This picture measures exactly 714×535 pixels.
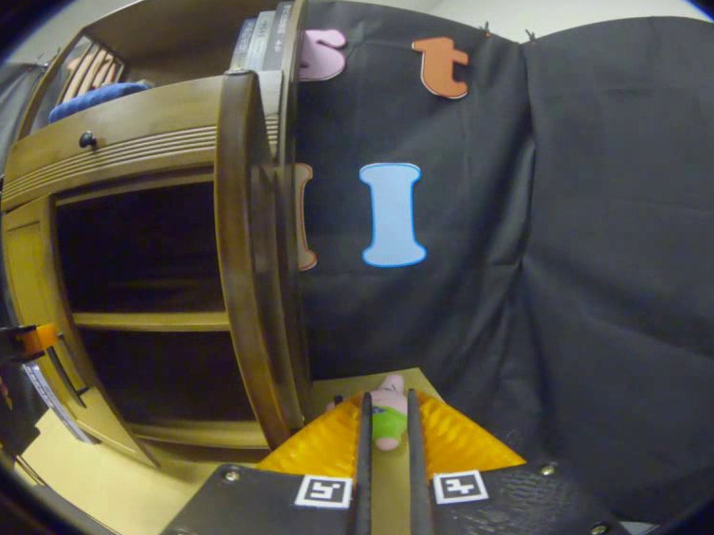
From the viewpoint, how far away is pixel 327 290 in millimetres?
783

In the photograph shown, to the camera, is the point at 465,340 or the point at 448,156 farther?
the point at 465,340

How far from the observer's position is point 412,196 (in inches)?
30.10

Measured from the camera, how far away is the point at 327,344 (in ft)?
2.71

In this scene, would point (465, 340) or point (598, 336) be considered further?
point (465, 340)

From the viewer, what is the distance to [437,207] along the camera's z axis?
0.78 meters

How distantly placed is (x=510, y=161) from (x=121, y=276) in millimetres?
1158

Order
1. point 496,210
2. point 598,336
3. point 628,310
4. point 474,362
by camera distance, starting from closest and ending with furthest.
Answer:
point 628,310 → point 598,336 → point 496,210 → point 474,362

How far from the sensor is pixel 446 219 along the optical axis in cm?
79.2

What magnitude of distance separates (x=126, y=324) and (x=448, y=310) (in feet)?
2.66

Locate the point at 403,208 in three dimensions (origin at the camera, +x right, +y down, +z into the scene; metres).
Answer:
(0.119, -0.174, 0.766)

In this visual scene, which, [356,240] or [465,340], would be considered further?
[465,340]

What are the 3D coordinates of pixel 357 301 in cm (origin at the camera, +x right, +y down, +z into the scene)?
(0.2, 10.3, 80.0)

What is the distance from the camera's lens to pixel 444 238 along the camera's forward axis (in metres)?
0.80

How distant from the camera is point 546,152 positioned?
712 millimetres

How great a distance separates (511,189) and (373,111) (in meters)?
0.48

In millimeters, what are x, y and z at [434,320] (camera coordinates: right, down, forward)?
(229, 179, 863)

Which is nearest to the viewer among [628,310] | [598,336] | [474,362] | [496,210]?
[628,310]

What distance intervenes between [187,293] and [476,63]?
108.4cm

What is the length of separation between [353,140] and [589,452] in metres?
1.25

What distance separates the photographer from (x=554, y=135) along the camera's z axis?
2.203 feet

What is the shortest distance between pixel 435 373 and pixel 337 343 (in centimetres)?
35.2

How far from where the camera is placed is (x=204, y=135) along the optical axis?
29.4 centimetres
